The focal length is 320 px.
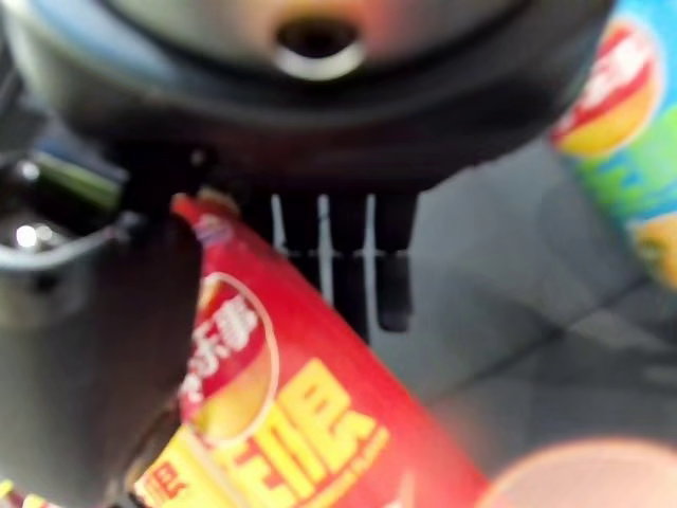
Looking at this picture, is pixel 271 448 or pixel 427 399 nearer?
pixel 271 448

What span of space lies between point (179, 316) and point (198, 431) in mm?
43

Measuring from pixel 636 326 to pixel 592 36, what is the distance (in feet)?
0.867

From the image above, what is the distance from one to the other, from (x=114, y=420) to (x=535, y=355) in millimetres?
323

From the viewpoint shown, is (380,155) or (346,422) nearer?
(380,155)

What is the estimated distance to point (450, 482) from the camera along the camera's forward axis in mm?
97

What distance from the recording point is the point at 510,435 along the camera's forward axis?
0.773 feet

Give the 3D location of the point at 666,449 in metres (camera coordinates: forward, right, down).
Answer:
(0.146, 0.156, 0.087)

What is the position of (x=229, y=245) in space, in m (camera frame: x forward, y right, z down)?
(0.097, -0.033, -0.006)

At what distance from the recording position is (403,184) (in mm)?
75

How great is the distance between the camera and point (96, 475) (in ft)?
0.232

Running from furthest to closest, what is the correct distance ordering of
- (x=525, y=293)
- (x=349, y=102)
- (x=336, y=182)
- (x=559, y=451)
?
(x=525, y=293) > (x=559, y=451) > (x=336, y=182) > (x=349, y=102)

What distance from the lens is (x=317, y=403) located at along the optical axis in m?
0.091

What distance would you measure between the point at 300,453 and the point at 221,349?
0.121 ft

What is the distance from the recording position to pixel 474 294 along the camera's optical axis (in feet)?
0.993

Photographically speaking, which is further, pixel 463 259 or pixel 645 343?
pixel 463 259

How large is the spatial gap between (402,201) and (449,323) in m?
0.229

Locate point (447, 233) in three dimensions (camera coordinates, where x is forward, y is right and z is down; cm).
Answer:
(30.4, 10.6, -3.0)

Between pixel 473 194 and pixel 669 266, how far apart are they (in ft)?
0.559

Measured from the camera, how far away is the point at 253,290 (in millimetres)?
95

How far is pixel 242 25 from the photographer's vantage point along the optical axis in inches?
1.66

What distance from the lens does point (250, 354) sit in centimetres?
9.1

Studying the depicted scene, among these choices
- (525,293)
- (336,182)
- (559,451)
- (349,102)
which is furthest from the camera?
(525,293)
